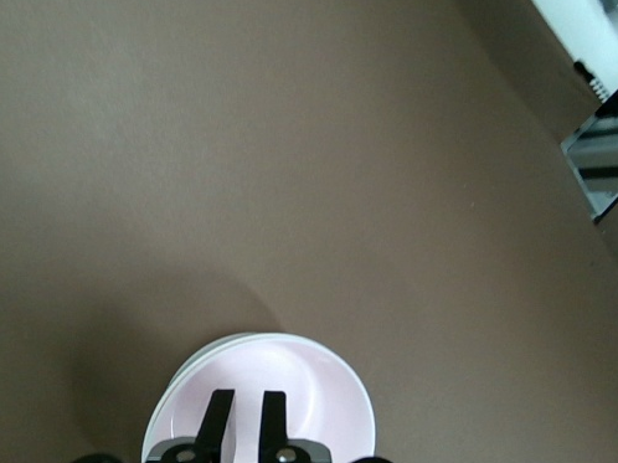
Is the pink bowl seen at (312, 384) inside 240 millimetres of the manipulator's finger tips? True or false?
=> True.
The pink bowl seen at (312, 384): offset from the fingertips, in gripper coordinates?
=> Right 28 millimetres; down 29 millimetres; forward 103 millimetres.
